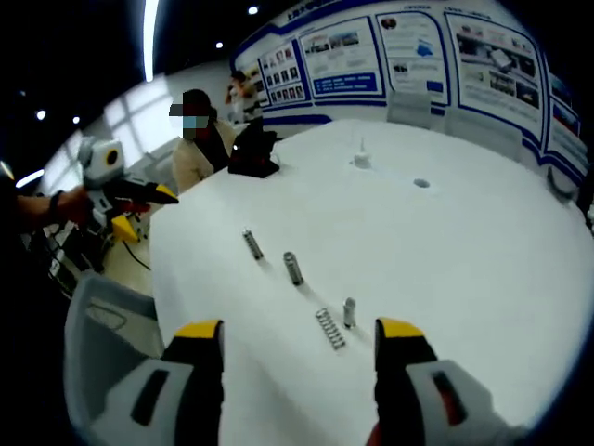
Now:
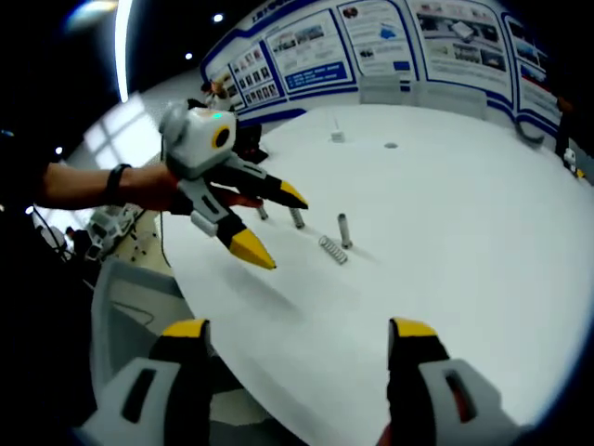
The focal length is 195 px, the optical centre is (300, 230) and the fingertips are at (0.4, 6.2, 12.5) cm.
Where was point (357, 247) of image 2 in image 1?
[360, 329]
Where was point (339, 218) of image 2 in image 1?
[346, 303]
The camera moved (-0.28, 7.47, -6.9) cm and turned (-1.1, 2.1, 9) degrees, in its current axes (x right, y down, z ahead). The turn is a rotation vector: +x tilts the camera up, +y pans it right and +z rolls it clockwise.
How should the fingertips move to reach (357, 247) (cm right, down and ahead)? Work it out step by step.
In image 1: (360, 329)
Lens distortion: too large to triangulate
Depth ~ 27.3 cm
Right of the camera ~ 8.3 cm
Down from the camera ~ 2.5 cm
Offset = (right, down, depth) - fingertips = (8.3, 2.5, 27.3) - (0.4, 6.2, 12.5) = (7.9, -3.7, 14.8) cm
If I closed now, would that point be between the fingertips? no
